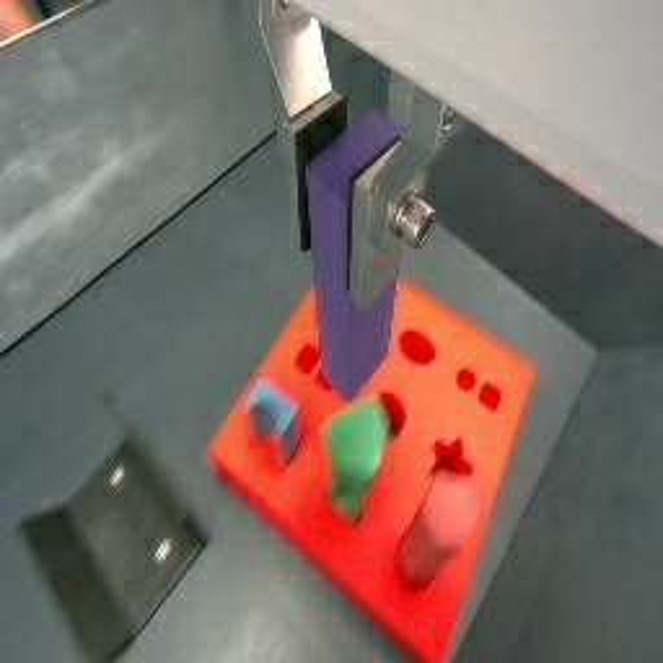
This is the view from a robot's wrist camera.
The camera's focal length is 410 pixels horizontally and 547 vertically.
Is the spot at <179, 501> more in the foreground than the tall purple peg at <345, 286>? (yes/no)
No.
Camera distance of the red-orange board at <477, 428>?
376 mm.
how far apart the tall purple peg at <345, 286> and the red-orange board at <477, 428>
264 mm.
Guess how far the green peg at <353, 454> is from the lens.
257 mm.
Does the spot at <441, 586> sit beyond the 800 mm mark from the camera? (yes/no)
No.
